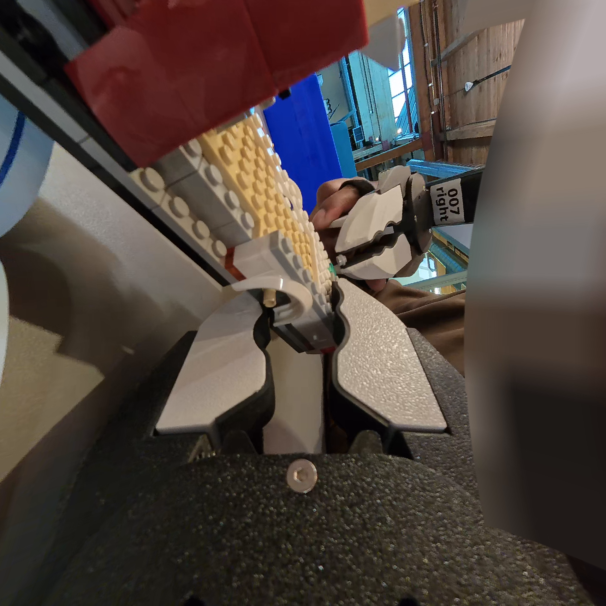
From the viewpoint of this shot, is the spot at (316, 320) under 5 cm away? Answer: No
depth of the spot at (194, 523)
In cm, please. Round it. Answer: 4 cm
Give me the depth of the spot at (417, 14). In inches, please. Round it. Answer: 177 in
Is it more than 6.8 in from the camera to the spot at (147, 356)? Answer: No
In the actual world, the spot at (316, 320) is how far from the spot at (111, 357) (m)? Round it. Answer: 0.08 m
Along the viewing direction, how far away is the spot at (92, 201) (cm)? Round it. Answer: 10 cm
